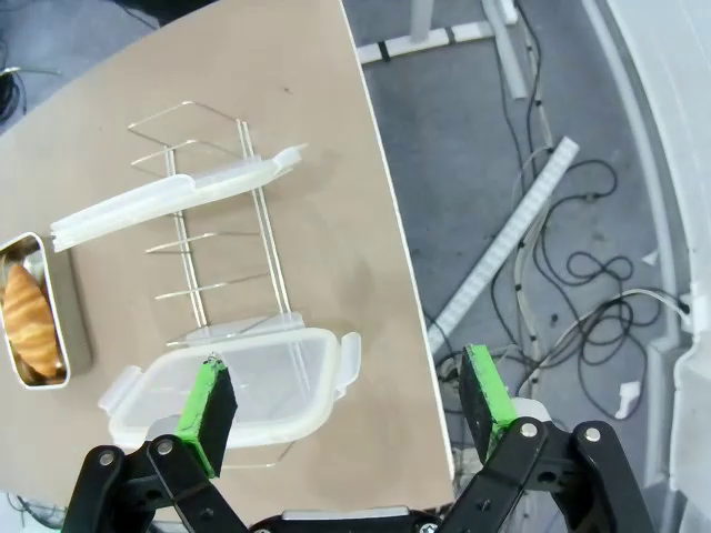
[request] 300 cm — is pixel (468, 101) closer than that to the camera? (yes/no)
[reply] yes
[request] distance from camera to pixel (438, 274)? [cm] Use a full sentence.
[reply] The distance between the lens and pixel (438, 274) is 125.6 cm.
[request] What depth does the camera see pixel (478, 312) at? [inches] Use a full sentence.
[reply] Pixel (478, 312) lies at roughly 49.0 in from the camera.
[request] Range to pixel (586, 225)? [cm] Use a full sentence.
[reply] Pixel (586, 225) is at a depth of 116.1 cm.
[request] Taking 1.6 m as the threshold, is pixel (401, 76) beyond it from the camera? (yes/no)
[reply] no
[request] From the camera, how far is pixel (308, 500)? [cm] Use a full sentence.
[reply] From where the picture was taken, pixel (308, 500) is about 40.3 cm away.
